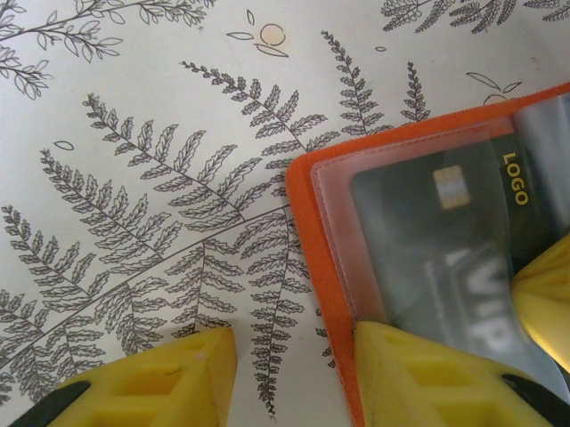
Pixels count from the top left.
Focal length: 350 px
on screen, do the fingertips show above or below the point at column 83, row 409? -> Above.
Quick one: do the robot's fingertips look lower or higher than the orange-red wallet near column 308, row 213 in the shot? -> Lower.
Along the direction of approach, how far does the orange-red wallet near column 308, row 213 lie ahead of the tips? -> Approximately 0.017 m.
